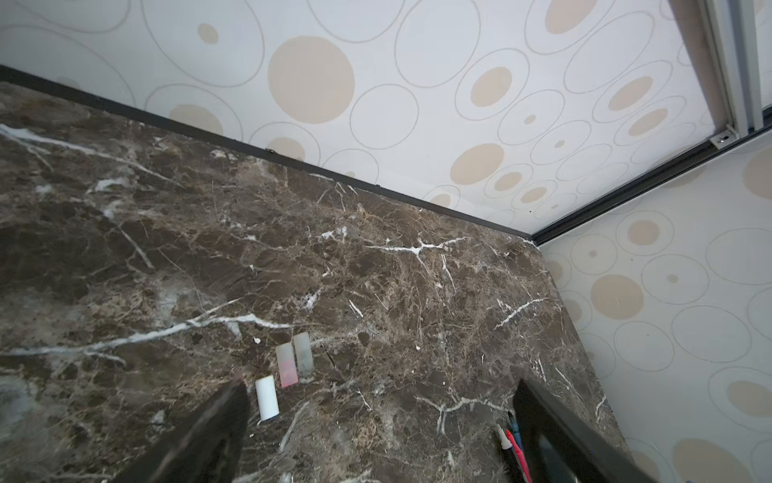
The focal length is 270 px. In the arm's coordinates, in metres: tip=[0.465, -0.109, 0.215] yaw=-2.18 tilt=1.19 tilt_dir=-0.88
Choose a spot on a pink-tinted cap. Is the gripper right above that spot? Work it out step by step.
Pink-tinted cap: pixel (287, 366)
Going straight down, the gripper lands at: (252, 430)
Error right in the picture: about 0.016 m
Error up in the picture: about 0.047 m
Picture right, in the arm's axes = (cos(yaw), sin(yaw)) = (cos(-2.18), sin(-2.18)) = (-0.572, -0.820)
Picture up, in the arm's axes = (-sin(yaw), cos(yaw)) = (0.820, -0.572)
Move = error right * picture right + error up * picture up = 0.016 * (-0.572, -0.820) + 0.047 * (0.820, -0.572) = (0.029, -0.040) m
Target = tip + move = (0.465, -0.109) + (0.029, -0.040) = (0.494, -0.149) m
Length of the move = sqrt(0.029^2 + (-0.040)^2) = 0.049 m
Lined up (within 0.02 m)? 0.049 >= 0.02, so no
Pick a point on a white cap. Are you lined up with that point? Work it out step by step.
White cap: pixel (267, 397)
Going straight down, the gripper lands at: (252, 430)
Error right in the picture: about 0.003 m
Error up in the picture: about 0.022 m
Picture right, in the arm's axes = (cos(yaw), sin(yaw)) = (cos(-2.18), sin(-2.18)) = (-0.572, -0.820)
Picture up, in the arm's axes = (-sin(yaw), cos(yaw)) = (0.820, -0.572)
Move = error right * picture right + error up * picture up = 0.003 * (-0.572, -0.820) + 0.022 * (0.820, -0.572) = (0.016, -0.015) m
Target = tip + move = (0.465, -0.109) + (0.016, -0.015) = (0.481, -0.124) m
Length of the move = sqrt(0.016^2 + (-0.015)^2) = 0.022 m
Lined up (within 0.02 m)? 0.022 >= 0.02, so no
